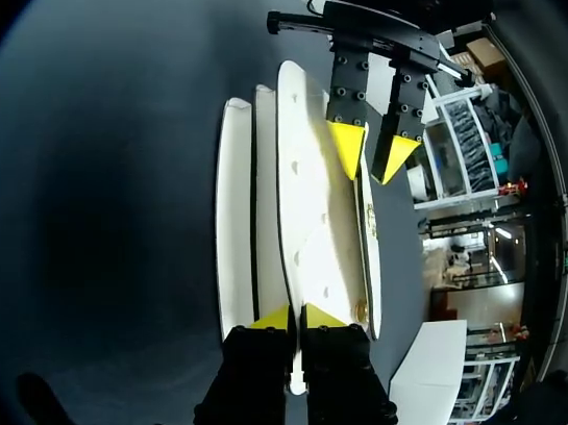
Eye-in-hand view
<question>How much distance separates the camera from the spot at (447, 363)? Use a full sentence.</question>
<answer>The spot at (447, 363) lies at roughly 27.5 cm from the camera.</answer>
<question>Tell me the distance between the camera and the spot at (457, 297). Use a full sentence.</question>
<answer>The camera is separated from the spot at (457, 297) by 286.4 cm.</answer>
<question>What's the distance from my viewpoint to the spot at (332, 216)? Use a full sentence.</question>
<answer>The z-distance from the camera to the spot at (332, 216) is 14.1 cm.</answer>
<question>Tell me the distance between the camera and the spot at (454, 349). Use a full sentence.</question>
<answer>Along the camera's viewing axis, the spot at (454, 349) is 30.7 cm out.</answer>
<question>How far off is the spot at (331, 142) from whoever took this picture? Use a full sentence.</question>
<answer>From the lens, the spot at (331, 142) is about 15.4 cm away.</answer>
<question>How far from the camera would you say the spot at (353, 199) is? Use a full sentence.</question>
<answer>The depth at the spot at (353, 199) is 15.7 cm.</answer>
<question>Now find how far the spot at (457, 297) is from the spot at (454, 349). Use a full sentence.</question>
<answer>The spot at (454, 349) and the spot at (457, 297) sit about 394.4 cm from each other.</answer>
